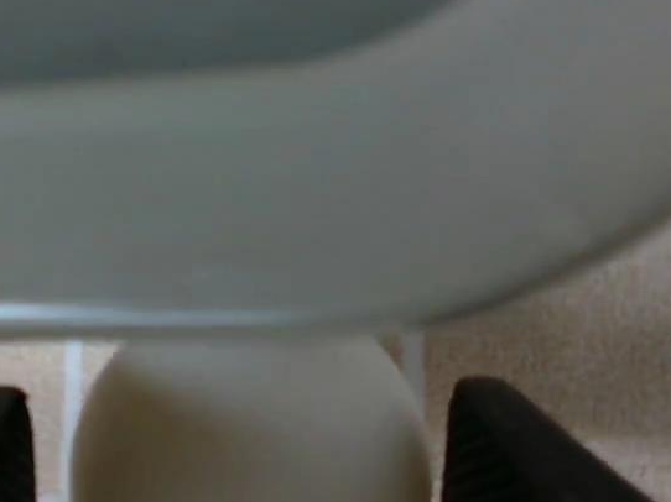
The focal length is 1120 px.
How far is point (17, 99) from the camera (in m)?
0.063
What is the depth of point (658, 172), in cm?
5.1
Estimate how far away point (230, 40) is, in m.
0.155
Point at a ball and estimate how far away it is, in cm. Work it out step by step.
Position in the image: (251, 453)
Edges: (71, 469), (431, 469)
Size in pixels = 431 - 71 = 360 px
True size ≈ 3.7 cm
Depth = focal length * true size / size in pixels = 1120 * 3.7 / 360 = 11.5 cm
